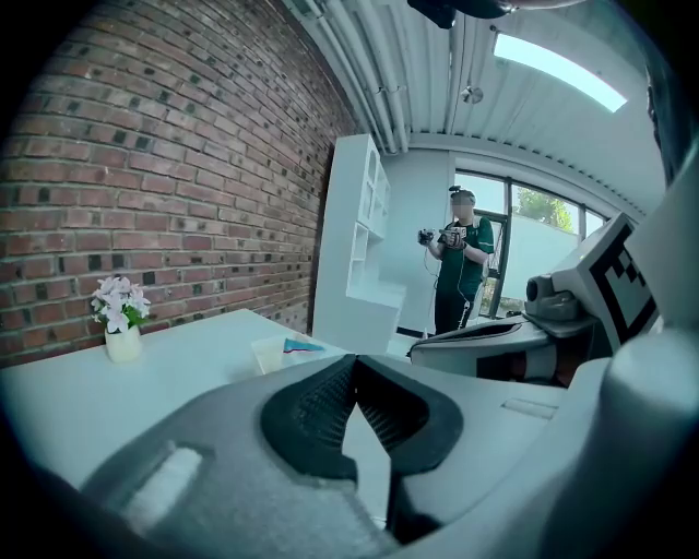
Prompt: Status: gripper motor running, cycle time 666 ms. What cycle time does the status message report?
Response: The status message reports a cycle time of 666 ms.

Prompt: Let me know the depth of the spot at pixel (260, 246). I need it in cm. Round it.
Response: 74

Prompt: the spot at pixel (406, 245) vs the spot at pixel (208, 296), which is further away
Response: spot at pixel (406, 245)

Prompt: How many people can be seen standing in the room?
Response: Just one person.

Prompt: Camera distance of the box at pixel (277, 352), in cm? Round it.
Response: 27

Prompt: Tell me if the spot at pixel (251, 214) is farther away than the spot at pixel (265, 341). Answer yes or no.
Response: yes

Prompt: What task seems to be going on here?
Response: Someone seems to be operating a robot remotely with handheld controllers to work at a table.

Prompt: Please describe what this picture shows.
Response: A fisheye view past a black-jawed gripper shows a white table with a potted plant of pale pink flowers and a small blue item, a brick wall, white shelving, and a person in dark green clothes holding devices near large windows.

